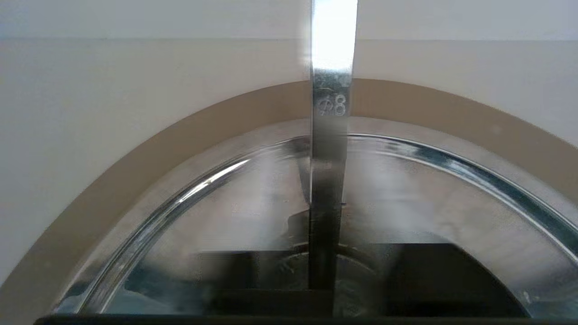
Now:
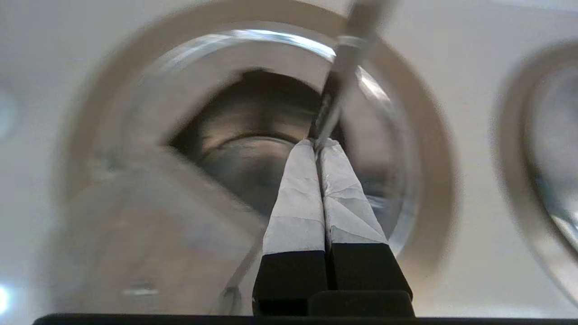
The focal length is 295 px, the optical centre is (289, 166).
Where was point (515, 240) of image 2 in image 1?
out of view
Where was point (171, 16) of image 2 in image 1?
[177, 112]
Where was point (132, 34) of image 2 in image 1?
[114, 148]
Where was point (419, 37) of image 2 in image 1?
out of view
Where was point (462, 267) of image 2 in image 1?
out of view
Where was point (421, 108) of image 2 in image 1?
out of view
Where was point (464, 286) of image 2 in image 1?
out of view
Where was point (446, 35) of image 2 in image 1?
out of view
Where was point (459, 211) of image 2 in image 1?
out of view
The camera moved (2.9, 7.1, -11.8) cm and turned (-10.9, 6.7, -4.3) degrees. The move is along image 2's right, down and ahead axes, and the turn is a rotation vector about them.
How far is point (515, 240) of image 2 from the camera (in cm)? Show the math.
In image 1: out of view, so can't triangulate
Depth ≈ 23.9 cm
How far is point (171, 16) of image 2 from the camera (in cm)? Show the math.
In image 1: (177, 112)
Lens distortion: small
Corrected for the turn = (177, 112) rotated by (10.9, -6.7, 4.3) degrees = (134, 35)
Parallax in x = 134 - 171 = -37 px
Pixels from centre = 134 - 289 = -155 px
Depth = (focal length * move right - pixels from centre * move ahead) / parallax = (295 * 2.9 - (-155) * (-11.8)) / (-37) = (855.5 - 1829) / (-37) = -973.5 / (-37) = 26.3 cm
